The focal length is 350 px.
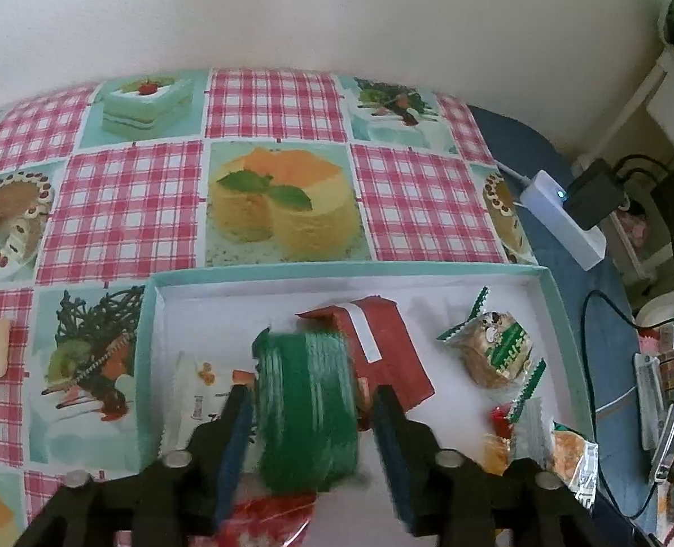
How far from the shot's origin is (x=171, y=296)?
0.179m

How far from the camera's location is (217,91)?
27.1 cm

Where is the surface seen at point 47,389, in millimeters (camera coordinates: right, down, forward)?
(-171, 65, 144)

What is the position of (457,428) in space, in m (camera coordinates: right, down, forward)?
(0.078, 0.095, 0.194)

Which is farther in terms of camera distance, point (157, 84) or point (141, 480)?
point (157, 84)

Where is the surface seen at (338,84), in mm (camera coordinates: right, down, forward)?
(5, -191, 314)

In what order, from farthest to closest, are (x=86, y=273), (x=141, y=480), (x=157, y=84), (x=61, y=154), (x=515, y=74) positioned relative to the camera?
(x=515, y=74) → (x=157, y=84) → (x=61, y=154) → (x=86, y=273) → (x=141, y=480)

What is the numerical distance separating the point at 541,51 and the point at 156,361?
511mm

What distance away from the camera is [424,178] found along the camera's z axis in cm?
29.1

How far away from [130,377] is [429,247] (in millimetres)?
221

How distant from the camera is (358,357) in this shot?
0.174m

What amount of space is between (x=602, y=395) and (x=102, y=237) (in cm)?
43.4

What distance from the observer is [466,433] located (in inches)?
7.61

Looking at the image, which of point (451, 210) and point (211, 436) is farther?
point (451, 210)

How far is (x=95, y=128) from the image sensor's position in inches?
9.02

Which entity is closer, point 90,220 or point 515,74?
point 90,220

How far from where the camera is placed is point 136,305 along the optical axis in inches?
7.24

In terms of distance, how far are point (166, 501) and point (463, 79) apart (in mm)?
461

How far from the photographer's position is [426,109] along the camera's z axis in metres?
0.334

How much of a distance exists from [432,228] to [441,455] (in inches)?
8.41

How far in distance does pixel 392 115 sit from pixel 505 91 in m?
0.199

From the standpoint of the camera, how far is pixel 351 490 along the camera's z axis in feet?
0.532

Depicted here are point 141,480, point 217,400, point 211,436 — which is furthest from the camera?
point 217,400
